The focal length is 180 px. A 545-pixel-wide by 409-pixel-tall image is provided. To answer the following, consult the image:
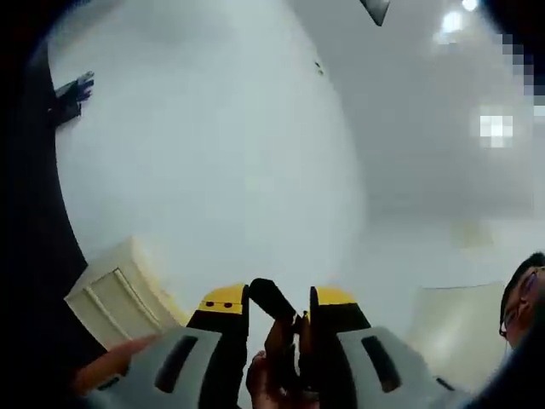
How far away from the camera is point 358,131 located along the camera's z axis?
4.111ft

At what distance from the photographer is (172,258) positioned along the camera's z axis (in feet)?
1.273

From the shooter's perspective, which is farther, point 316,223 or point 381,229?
point 381,229

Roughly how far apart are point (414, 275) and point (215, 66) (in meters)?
1.358

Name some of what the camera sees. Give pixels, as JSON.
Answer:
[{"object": "pen holder", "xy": [72, 89]}, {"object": "dark table", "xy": [43, 256]}, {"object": "cream drawer cabinet", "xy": [111, 294]}]

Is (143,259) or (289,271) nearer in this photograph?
(143,259)

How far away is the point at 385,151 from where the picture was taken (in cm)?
117.3

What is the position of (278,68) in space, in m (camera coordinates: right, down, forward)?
(0.014, -0.693, 0.729)

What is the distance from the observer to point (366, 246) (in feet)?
3.732

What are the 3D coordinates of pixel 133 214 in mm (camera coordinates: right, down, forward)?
(-334, 23, 324)

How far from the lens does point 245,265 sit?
21.56 inches

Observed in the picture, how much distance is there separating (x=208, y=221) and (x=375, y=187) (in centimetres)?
135.3

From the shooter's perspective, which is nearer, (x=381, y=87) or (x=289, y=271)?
(x=289, y=271)

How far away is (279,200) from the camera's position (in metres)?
0.674

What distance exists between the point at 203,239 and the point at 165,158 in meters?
0.235

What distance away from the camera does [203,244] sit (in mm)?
453

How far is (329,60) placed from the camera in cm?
111.8

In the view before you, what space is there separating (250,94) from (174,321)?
28.51 inches
